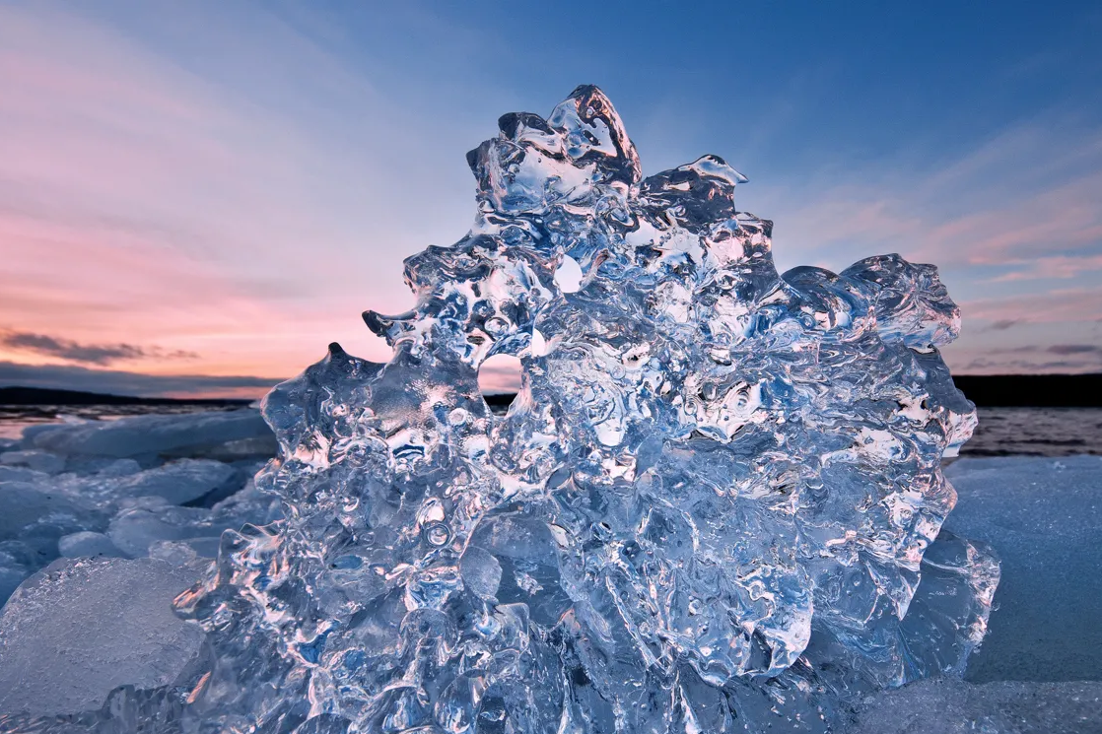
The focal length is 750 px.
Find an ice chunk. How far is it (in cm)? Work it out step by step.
Pixel: (595, 506)
Endpoints: (195, 698), (956, 330)
Size in pixels = √((956 − 195)² + (698 − 330)²) = 845 px
Real size ≈ 46.0 cm
Depth = focal length × real size ÷ size in pixels = 750 × 46.0 ÷ 845 = 40.8 cm
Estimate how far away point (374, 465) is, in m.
0.405
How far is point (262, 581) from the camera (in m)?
0.380
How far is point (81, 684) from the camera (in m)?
0.419
